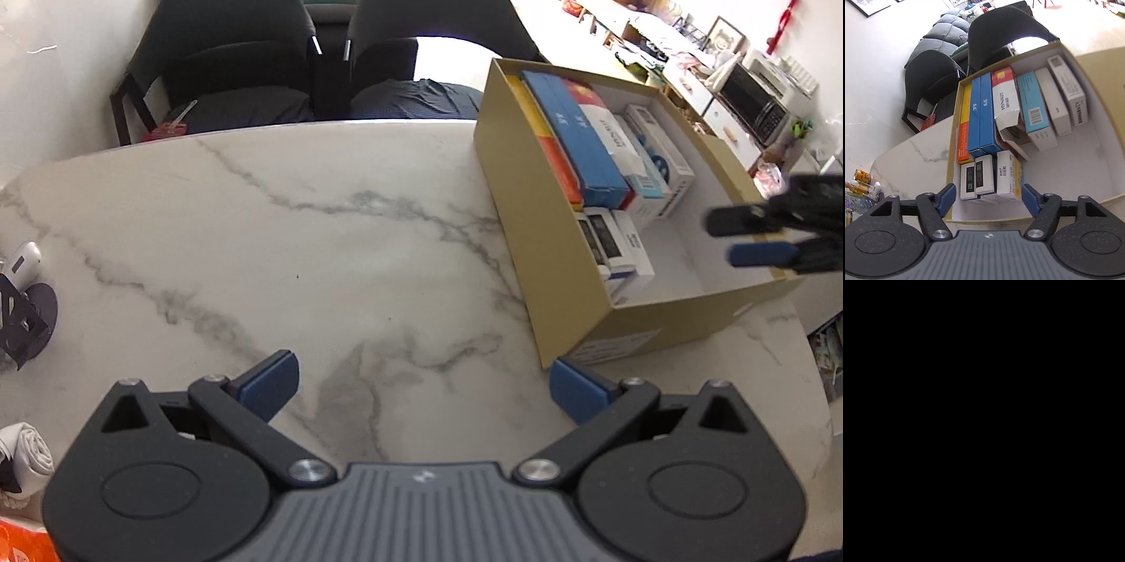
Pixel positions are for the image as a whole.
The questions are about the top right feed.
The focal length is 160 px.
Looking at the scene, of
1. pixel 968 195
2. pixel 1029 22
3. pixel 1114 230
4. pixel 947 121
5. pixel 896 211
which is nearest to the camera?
pixel 1114 230

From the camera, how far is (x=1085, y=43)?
50.95 inches

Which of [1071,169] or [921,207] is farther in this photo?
[1071,169]

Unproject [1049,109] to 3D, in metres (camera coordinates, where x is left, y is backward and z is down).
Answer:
(-0.107, -0.254, -0.051)

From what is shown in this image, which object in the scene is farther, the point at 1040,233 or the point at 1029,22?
the point at 1029,22

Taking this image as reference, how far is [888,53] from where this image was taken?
0.994 m

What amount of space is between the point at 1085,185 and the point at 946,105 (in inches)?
41.57

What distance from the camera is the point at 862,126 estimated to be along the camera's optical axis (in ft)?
2.366

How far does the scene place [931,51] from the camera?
892mm

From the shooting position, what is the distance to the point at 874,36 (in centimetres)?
86.0

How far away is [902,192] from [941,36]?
1.684 meters

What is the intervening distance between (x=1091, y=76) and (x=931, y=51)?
956mm

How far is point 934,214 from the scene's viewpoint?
0.071 metres

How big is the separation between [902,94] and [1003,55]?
0.771m

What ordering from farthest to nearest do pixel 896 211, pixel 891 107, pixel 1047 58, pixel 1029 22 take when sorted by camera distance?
pixel 891 107 > pixel 1029 22 > pixel 1047 58 > pixel 896 211

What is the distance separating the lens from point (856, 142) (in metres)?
0.668

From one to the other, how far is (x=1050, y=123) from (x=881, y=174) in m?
0.700

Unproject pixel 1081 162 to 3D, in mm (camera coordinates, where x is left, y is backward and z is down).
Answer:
(-165, -241, 36)

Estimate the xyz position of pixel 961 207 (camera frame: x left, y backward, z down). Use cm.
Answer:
(3.7, -23.6, 10.5)

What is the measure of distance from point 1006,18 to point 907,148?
0.831m

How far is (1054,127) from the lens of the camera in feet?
0.929

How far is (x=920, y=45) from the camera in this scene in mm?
1274

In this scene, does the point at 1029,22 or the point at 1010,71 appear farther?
the point at 1029,22
